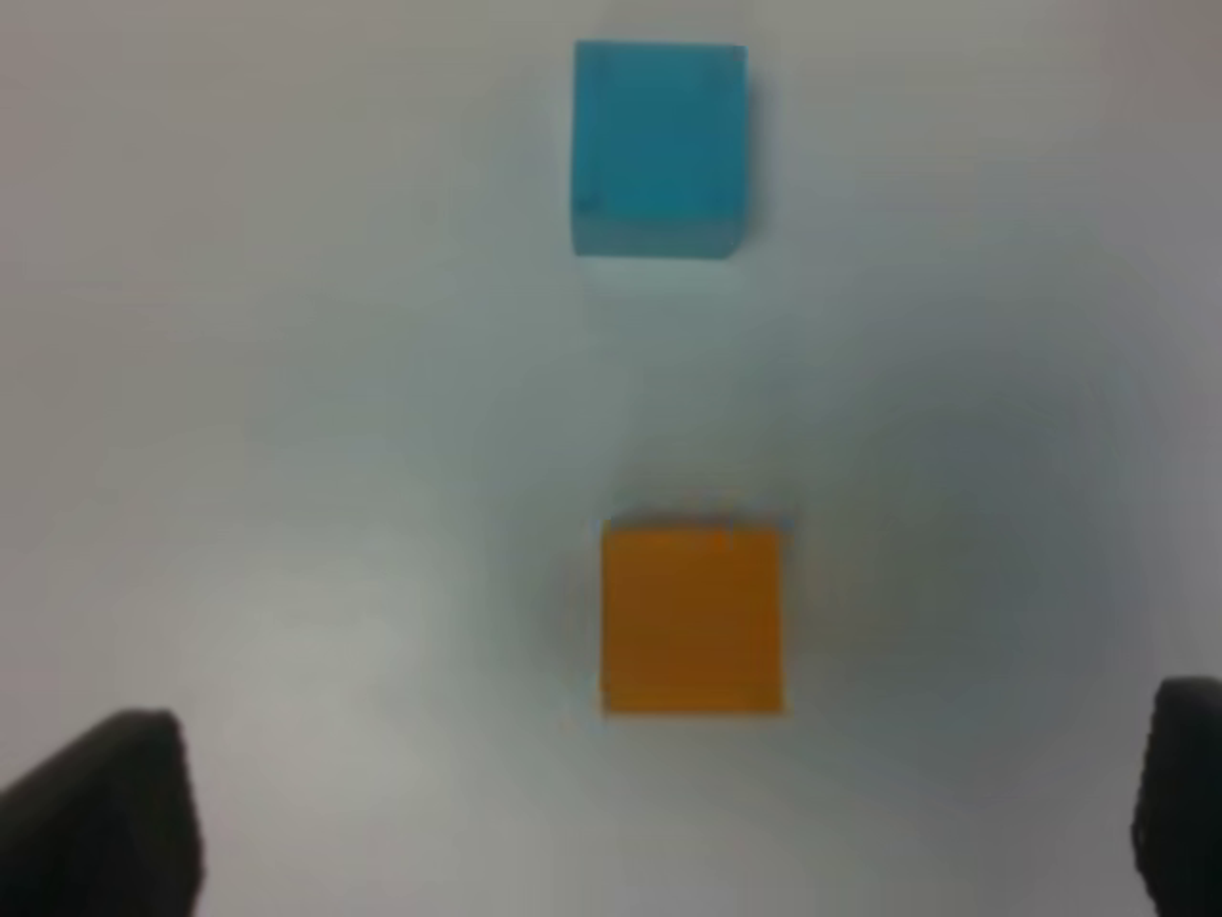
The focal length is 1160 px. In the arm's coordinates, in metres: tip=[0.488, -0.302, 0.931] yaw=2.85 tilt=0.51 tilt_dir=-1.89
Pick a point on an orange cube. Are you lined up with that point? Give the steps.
Orange cube: pixel (692, 616)
Where the gripper would land: (598, 670)
Error right in the picture ≈ 0.021 m
Error up in the picture ≈ 0.011 m
Picture right, in the arm's axes = (cos(yaw), sin(yaw)) = (cos(2.85), sin(2.85)) = (-0.958, 0.287)
Picture up, in the arm's axes = (-sin(yaw), cos(yaw)) = (-0.287, -0.958)
Move = error right * picture right + error up * picture up = 0.021 * (-0.958, 0.287) + 0.011 * (-0.287, -0.958) = (-0.023, -0.005) m
Goal = tip + move = (0.488, -0.302) + (-0.023, -0.005) = (0.465, -0.307) m
Distance to move = sqrt((-0.023)^2 + (-0.005)^2) = 0.024 m
Lined up (within 0.02 m)? 0.024 >= 0.02, so no
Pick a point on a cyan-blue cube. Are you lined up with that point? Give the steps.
Cyan-blue cube: pixel (659, 146)
Where the gripper would land: (598, 670)
Error right in the picture ≈ 0.014 m
Error up in the picture ≈ 0.115 m
Picture right, in the arm's axes = (cos(yaw), sin(yaw)) = (cos(2.85), sin(2.85)) = (-0.958, 0.287)
Picture up, in the arm's axes = (-sin(yaw), cos(yaw)) = (-0.287, -0.958)
Move = error right * picture right + error up * picture up = 0.014 * (-0.958, 0.287) + 0.115 * (-0.287, -0.958) = (-0.046, -0.106) m
Goal = tip + move = (0.488, -0.302) + (-0.046, -0.106) = (0.442, -0.408) m
Distance to move = sqrt((-0.046)^2 + (-0.106)^2) = 0.116 m
Lined up (within 0.02 m)? 0.116 >= 0.02, so no
